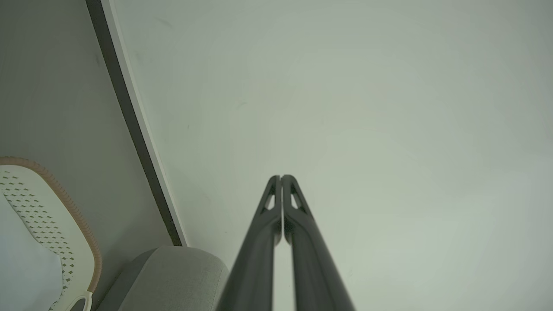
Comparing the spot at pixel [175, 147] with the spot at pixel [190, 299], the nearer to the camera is the spot at pixel [190, 299].
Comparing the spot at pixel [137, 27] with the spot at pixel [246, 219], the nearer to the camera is the spot at pixel [137, 27].
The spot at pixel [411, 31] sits 50.7 cm from the camera.
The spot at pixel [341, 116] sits 63.2 cm from the camera.
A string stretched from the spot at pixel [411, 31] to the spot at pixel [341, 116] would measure 26.4 cm.
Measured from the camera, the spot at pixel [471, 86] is 56.1 cm away.
